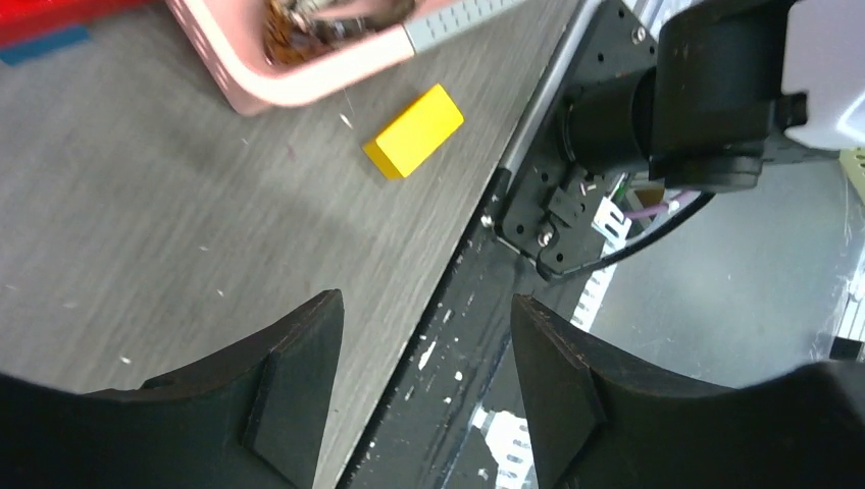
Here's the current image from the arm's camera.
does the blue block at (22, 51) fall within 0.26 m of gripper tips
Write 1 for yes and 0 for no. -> 1
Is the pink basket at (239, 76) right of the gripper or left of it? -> left
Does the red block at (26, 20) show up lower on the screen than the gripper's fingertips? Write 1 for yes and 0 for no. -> 0
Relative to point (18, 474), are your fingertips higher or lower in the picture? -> higher
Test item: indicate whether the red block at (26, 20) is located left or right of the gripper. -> left
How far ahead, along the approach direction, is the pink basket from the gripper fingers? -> 0.050 m
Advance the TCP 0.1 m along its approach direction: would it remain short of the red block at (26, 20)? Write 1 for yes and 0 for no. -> 0
